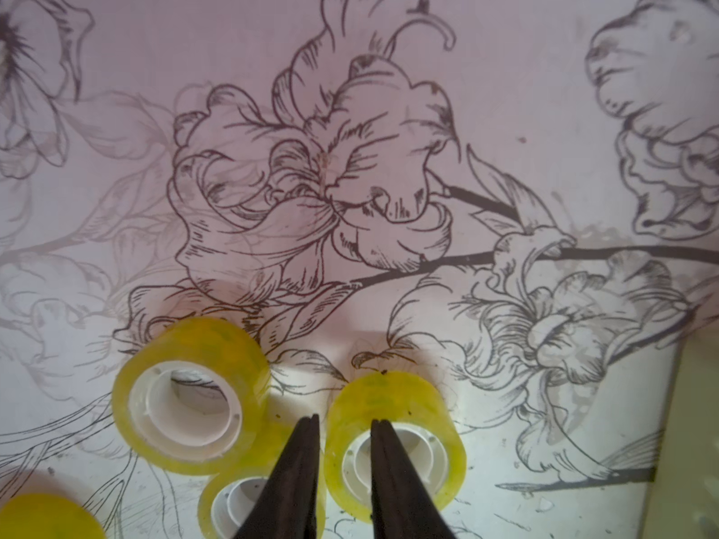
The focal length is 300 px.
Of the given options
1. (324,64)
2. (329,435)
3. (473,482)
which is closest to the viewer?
(324,64)

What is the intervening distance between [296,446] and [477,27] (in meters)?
0.117

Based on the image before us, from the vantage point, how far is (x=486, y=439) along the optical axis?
0.400 feet

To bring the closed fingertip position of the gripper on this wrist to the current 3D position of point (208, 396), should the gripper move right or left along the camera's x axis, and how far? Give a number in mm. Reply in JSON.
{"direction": "left", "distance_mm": 52}

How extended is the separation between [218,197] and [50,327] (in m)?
0.076

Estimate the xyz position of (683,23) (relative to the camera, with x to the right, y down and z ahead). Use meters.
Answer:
(0.089, -0.063, 0.086)

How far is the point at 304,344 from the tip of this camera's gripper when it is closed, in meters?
0.030

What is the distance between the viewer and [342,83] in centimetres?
8.6

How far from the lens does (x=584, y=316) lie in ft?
0.360

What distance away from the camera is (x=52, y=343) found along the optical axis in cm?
10.2

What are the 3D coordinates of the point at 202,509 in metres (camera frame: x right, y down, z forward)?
(-0.055, 0.079, 0.105)

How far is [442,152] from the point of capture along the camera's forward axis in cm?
9.2

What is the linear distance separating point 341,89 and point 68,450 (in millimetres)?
161

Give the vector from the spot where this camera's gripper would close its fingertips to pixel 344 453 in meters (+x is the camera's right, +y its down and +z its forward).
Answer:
(-0.001, 0.007, 0.003)

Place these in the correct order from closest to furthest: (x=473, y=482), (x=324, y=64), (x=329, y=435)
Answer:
(x=324, y=64) < (x=329, y=435) < (x=473, y=482)

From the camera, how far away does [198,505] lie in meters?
0.105

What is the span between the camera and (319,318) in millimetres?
105

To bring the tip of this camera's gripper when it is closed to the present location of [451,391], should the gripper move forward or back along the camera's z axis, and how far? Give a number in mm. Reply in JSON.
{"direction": "forward", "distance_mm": 19}

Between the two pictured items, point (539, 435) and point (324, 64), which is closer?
point (324, 64)

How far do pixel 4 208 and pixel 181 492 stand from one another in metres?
0.116

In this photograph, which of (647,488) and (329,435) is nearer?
(329,435)

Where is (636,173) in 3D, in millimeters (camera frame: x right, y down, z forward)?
(85, -28, 97)

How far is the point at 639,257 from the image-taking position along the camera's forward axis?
0.105m

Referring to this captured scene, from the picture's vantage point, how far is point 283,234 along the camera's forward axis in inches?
3.79

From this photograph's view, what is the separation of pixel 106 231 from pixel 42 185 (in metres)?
0.022

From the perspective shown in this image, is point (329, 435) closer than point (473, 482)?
Yes

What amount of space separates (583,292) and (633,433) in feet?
0.206
